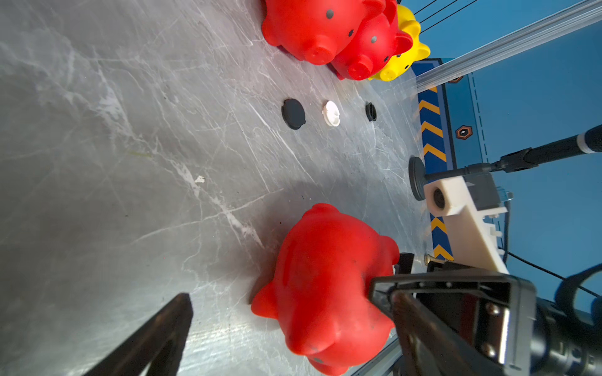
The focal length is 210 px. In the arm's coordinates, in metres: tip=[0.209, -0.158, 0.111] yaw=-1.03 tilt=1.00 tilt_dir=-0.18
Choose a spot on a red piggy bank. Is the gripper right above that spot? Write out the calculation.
Red piggy bank: pixel (335, 253)
Going straight down, the gripper lands at: (201, 274)
Offset right in the picture: about 0.060 m
Offset up in the picture: about 0.015 m
Picture right, in the arm's axes = (cos(yaw), sin(yaw)) = (cos(-1.03), sin(-1.03)) = (0.515, -0.857)
Picture up, in the arm's axes = (-sin(yaw), cos(yaw)) = (0.857, 0.515)
Move = offset right * picture right + offset up * picture up = 0.060 * (0.515, -0.857) + 0.015 * (0.857, 0.515) = (0.044, -0.044) m
Target = tip + move = (0.209, -0.158) + (0.044, -0.044) = (0.253, -0.202) m
Distance to move = sqrt(0.044^2 + (-0.044)^2) = 0.062 m
Lined up (within 0.02 m)? 0.062 >= 0.02, so no
